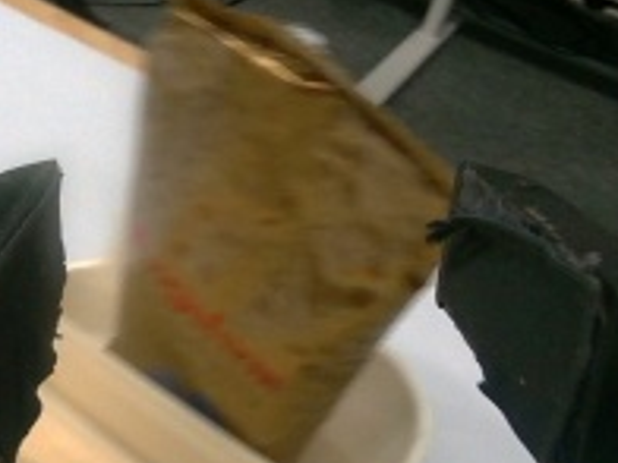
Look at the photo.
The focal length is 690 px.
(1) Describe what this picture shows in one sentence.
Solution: A blurry brown packet with red lettering stands tilted in a cream-coloured container on a white surface, with dark gripper fingers on either side.
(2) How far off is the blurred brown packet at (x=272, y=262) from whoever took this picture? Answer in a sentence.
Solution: The camera sees the blurred brown packet at (x=272, y=262) at a depth of 172 millimeters.
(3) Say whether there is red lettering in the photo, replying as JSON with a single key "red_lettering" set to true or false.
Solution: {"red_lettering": true}
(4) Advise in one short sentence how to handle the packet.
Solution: Grip it gently from both sides and lift it straight up so it doesn't crumple or tear.
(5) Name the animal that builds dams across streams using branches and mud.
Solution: The beaver.
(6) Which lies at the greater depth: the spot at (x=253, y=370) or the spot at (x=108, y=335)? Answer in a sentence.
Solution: Of the pair the spot at (x=253, y=370) and the spot at (x=108, y=335), the one farther out is the spot at (x=108, y=335).
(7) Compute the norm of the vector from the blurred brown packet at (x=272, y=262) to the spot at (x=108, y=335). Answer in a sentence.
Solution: The estimated distance from the spot at (x=108, y=335) to the blurred brown packet at (x=272, y=262) is 97 millimeters.
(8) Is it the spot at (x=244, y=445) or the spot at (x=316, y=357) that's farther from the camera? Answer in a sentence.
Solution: Seen from the camera, of the spot at (x=244, y=445) and the spot at (x=316, y=357) the further one is the spot at (x=244, y=445).
